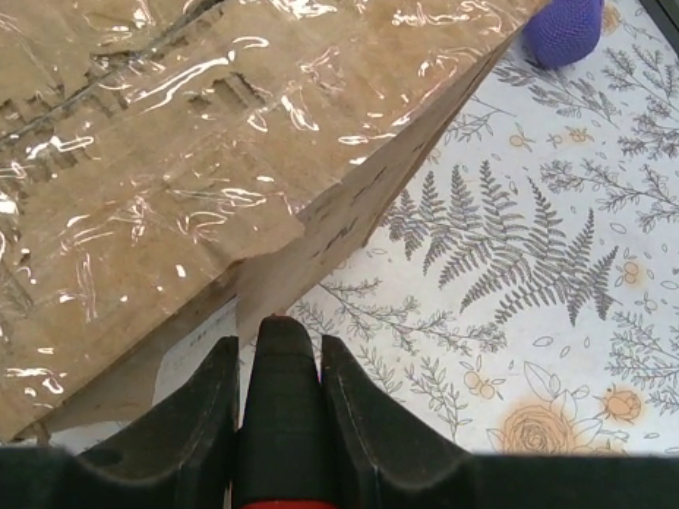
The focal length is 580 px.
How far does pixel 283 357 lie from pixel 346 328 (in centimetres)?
20.6

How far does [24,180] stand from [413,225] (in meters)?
0.272

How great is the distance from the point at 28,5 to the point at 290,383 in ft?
0.333

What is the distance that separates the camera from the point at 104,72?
0.392 feet

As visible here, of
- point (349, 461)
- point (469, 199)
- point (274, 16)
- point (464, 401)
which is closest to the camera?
point (349, 461)

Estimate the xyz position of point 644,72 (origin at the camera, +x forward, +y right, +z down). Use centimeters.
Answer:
(41.5, 20.8, -12.4)

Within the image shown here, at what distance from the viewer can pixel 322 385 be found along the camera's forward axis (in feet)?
0.402

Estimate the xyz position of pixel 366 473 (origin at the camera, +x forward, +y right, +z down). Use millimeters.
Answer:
(68, 3, 26)

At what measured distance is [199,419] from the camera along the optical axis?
90 mm

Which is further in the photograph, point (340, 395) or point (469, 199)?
point (469, 199)

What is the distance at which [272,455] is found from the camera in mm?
95

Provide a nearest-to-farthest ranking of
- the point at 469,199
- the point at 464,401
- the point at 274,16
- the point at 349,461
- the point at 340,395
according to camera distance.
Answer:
the point at 349,461, the point at 340,395, the point at 274,16, the point at 464,401, the point at 469,199

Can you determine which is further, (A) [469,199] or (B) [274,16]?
(A) [469,199]

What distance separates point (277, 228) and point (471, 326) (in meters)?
0.243

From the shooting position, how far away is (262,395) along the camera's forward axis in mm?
113

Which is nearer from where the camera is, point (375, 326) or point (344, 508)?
point (344, 508)

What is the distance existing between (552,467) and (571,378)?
0.332 m

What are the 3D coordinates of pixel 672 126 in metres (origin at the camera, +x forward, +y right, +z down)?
(0.403, 0.220, -0.085)

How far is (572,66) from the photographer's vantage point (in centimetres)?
41.0

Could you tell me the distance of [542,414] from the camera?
0.329 meters

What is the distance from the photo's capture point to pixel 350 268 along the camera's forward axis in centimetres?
34.4

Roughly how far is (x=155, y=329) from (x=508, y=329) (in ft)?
0.882

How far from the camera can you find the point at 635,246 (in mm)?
371
